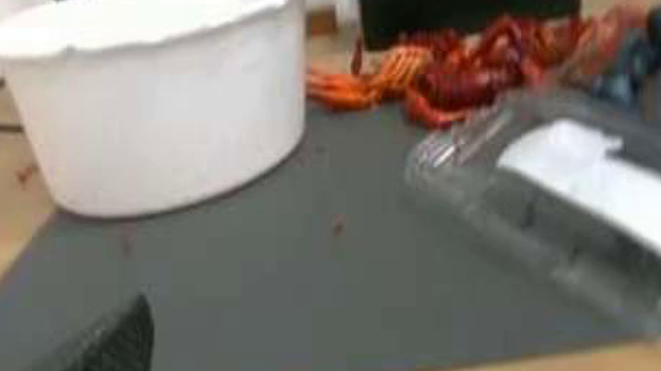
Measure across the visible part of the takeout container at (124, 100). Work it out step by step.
Real span ≈ 18.3 cm
Endpoints: (24, 125), (303, 58)
Span in pixels = √((303 - 24)² + (125 - 58)²) = 287 px
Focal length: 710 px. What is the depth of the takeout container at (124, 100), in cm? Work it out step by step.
Distance from the camera = focal length × real span / span in pixels = 710 × 18.3 / 287 = 45.3 cm
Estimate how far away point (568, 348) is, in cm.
29.0
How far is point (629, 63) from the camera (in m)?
0.461
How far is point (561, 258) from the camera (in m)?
0.328
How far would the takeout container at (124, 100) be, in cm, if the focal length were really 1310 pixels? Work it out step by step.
Distance from the camera = focal length × real span / span in pixels = 1310 × 18.3 / 287 = 83.5 cm
